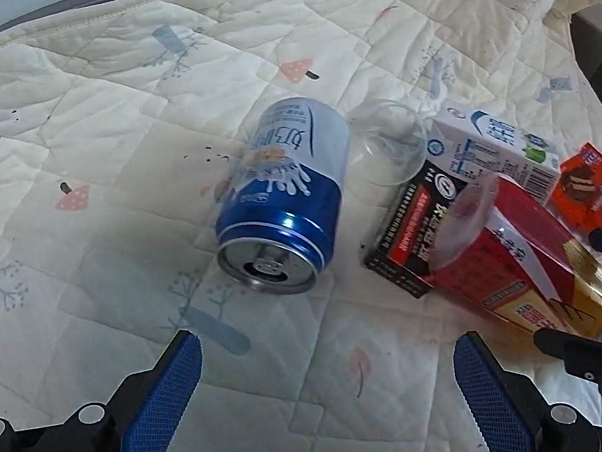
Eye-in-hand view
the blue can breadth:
0.060 metres
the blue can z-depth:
0.179 metres
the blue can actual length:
0.118 metres
